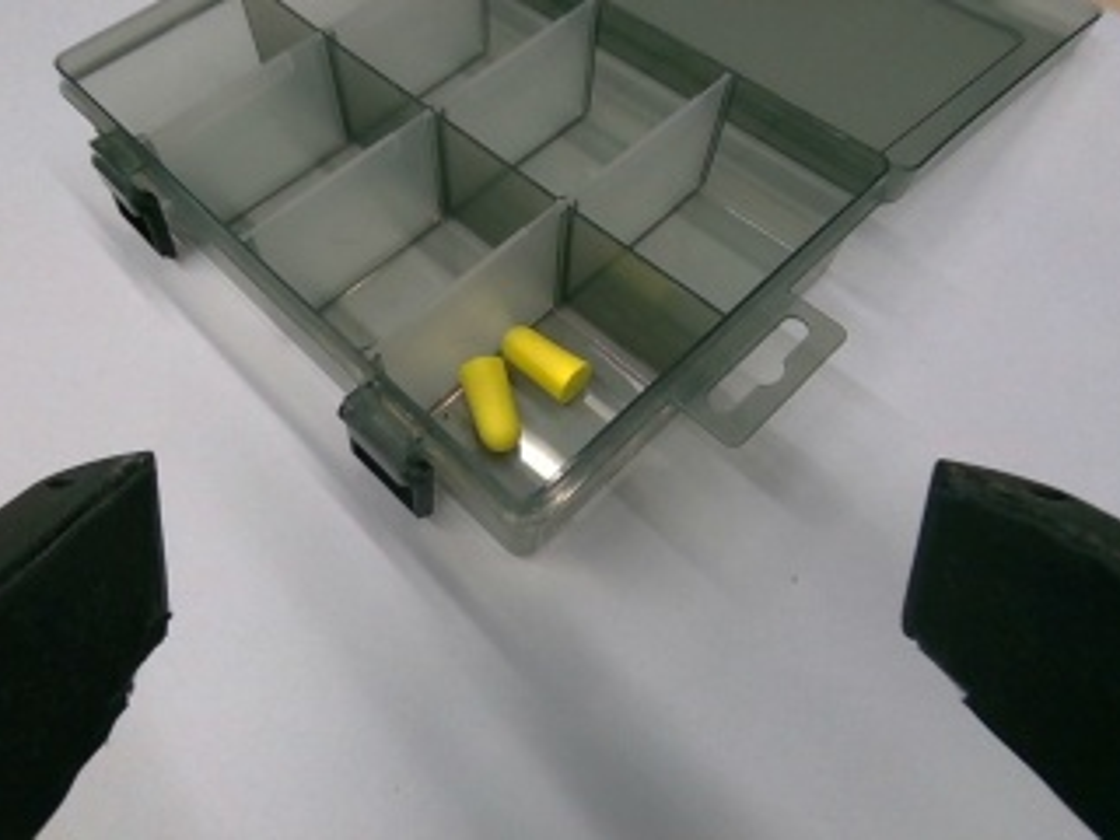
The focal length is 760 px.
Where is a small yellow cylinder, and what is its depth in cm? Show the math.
Position in the image: (544, 358)
Edges: (510, 334), (582, 388)
Span in pixels = sqrt((582 - 510)^2 + (388 - 334)^2) = 90 px
Physical span: about 2.4 cm
Distance from the camera = focal length * physical span / span in pixels = 760 * 2.4 / 90 = 20.3 cm
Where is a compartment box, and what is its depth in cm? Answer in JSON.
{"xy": [460, 166], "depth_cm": 20.8}
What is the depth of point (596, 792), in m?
0.159
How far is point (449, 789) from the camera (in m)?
0.161
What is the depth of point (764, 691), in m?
0.166
